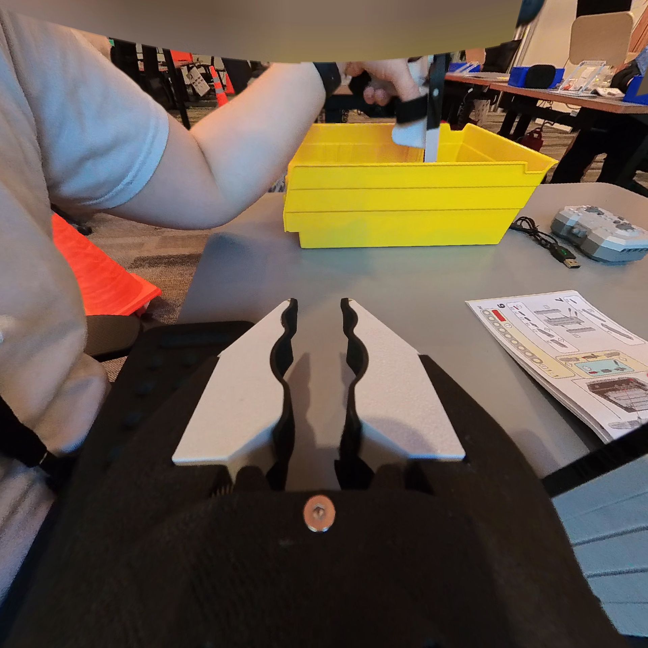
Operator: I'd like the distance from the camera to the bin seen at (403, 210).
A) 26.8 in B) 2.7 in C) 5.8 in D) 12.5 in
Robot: D
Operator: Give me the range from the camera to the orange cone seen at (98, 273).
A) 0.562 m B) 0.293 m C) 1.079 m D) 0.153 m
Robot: C
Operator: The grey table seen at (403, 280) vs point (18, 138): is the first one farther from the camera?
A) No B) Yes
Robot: B
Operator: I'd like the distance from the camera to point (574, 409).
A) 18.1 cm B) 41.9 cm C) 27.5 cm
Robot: A
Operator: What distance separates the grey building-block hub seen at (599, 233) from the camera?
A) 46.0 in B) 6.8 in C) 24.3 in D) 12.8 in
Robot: D
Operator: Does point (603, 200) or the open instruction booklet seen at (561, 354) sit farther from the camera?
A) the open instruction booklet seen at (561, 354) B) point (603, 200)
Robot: B
